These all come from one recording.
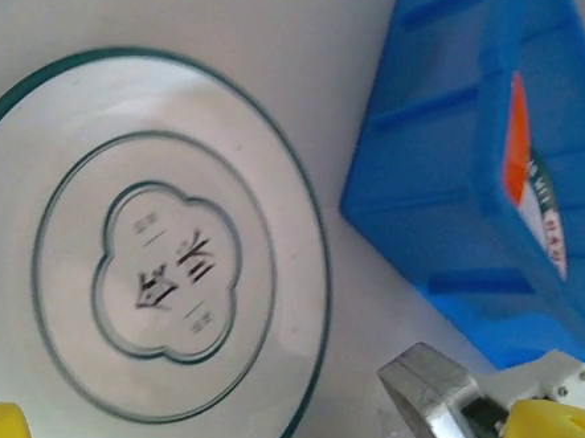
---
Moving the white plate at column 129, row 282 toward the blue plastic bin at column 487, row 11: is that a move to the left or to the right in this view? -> right
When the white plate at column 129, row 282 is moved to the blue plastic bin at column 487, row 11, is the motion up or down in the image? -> up
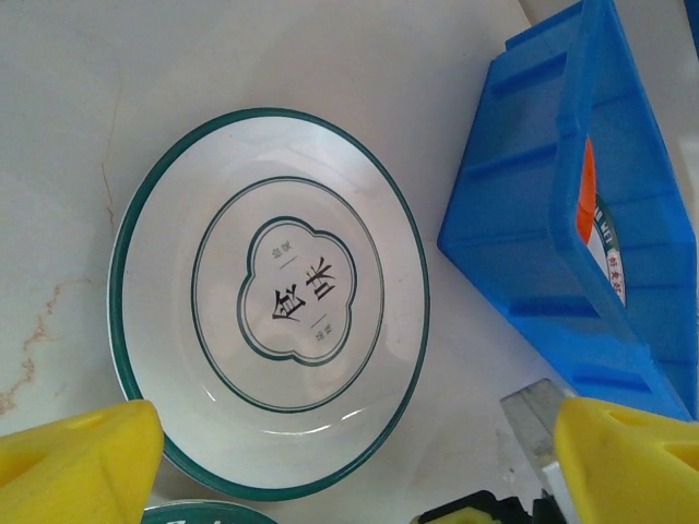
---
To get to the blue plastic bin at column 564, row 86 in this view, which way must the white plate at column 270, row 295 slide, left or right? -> right
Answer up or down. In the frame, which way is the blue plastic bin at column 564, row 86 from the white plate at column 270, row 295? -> up
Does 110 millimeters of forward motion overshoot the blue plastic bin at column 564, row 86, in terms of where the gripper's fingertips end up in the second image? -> nope
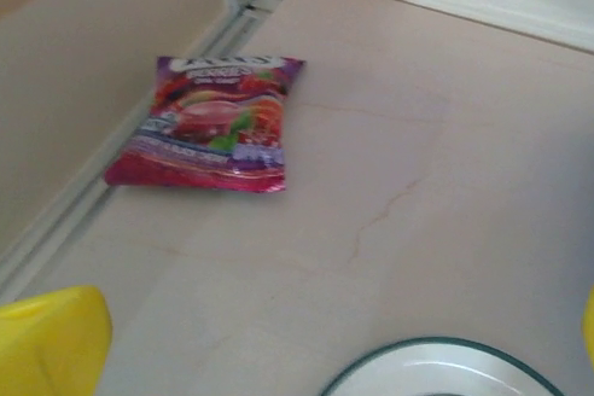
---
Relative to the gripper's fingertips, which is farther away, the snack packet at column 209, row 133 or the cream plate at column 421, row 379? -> the snack packet
